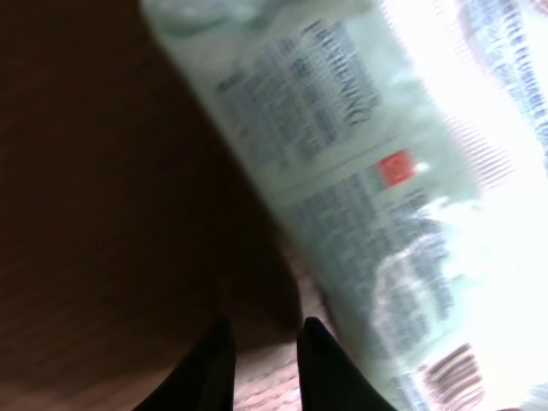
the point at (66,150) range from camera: 3 in
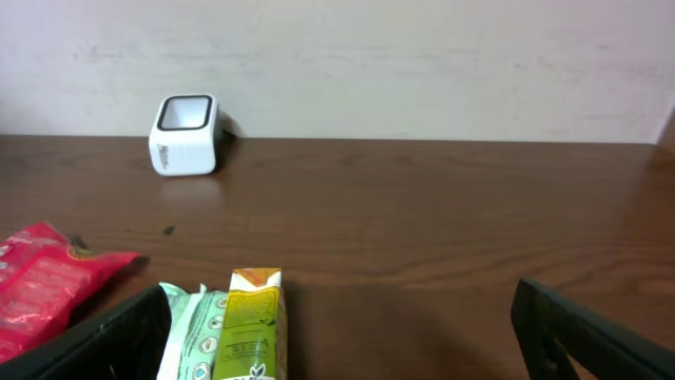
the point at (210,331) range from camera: 9 in
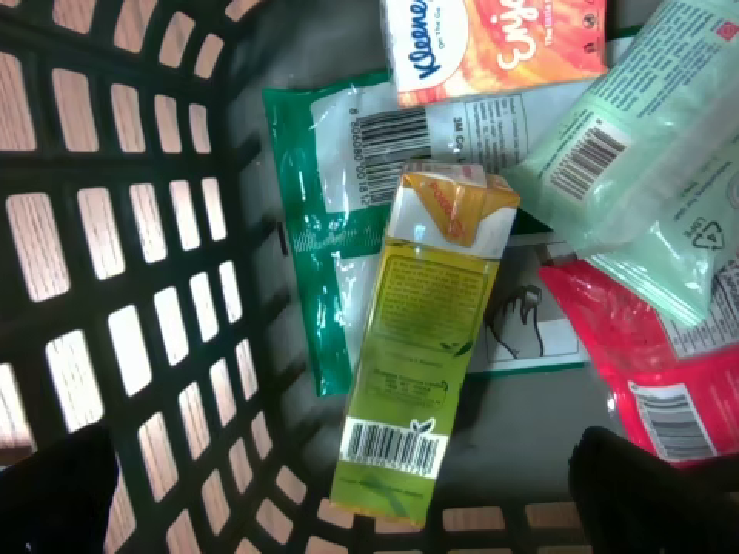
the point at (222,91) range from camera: 8 in
